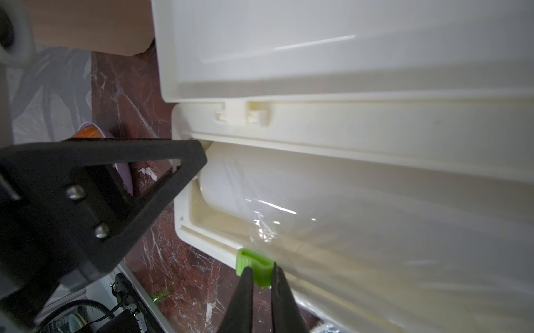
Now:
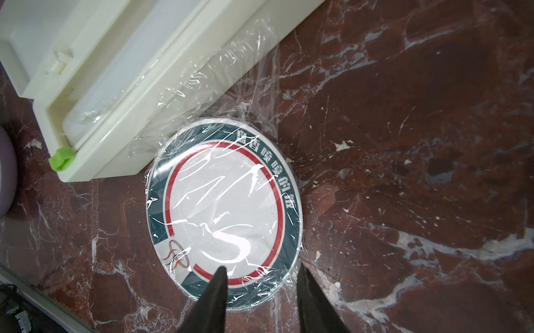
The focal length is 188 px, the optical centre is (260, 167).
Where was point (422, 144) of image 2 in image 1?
out of view
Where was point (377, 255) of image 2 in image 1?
out of view
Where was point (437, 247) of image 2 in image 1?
out of view
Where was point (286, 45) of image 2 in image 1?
out of view
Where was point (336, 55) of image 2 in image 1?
out of view
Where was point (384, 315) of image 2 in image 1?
out of view
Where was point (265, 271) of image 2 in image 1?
out of view
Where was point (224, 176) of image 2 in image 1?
out of view
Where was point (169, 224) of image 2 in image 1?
out of view
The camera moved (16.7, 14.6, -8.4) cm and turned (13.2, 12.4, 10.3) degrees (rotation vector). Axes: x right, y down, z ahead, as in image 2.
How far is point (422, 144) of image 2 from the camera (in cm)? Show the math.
Match in image 1: out of view, so can't triangulate
Depth by eye ~ 15.3 cm
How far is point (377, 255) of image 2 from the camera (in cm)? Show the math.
Match in image 1: out of view, so can't triangulate
Depth by eye ~ 16.5 cm
